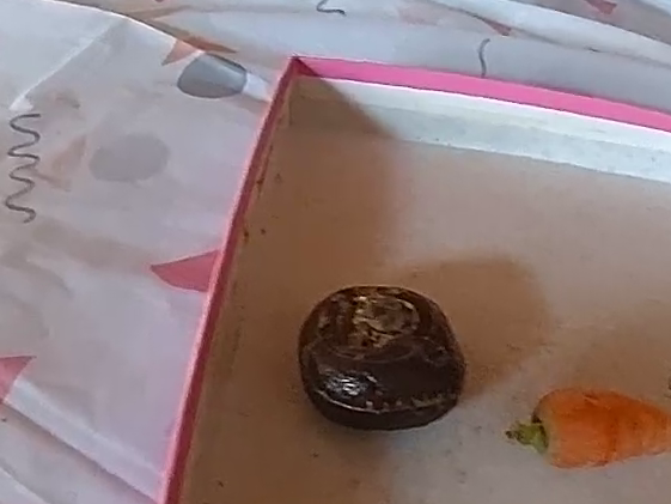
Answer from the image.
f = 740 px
Prompt: If image x increased to the left instead, would the x of the carrot minus the x of the dark brown fruit at pixel [383, 364] be negative or positive?
Response: Negative

Prompt: Suppose a robot drags the carrot a little to the left. Relative to the image, is that toward the centre or away from the centre?
Response: Toward the centre

